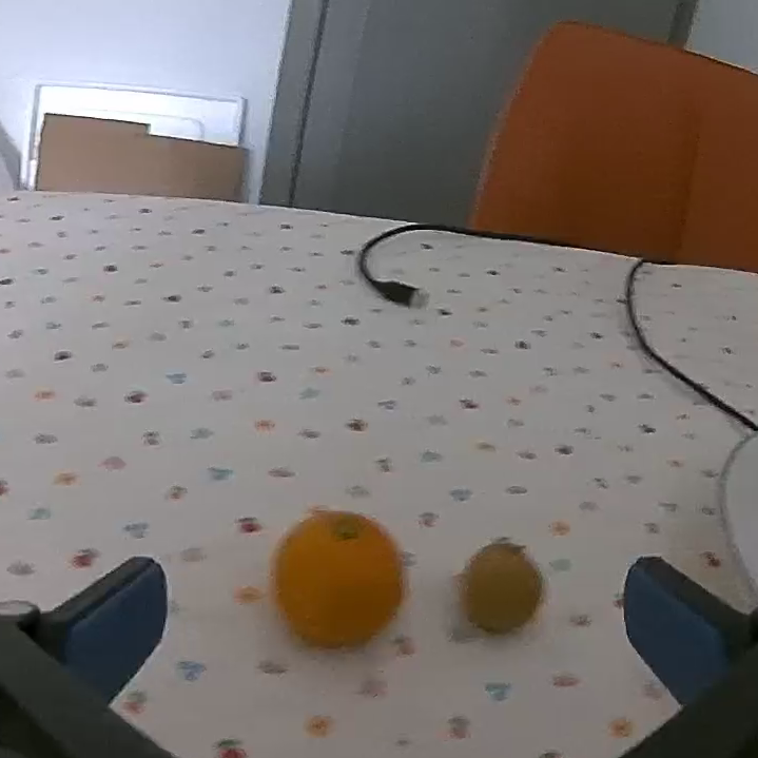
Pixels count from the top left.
Does a 2 inches opening suffice to grasp the small green-brown fruit across its width? (Y/N)
Answer: Y
When you look at this picture and think about how far things are from the camera, which would you say is nearer, the orange chair or the small green-brown fruit?
Answer: small green-brown fruit
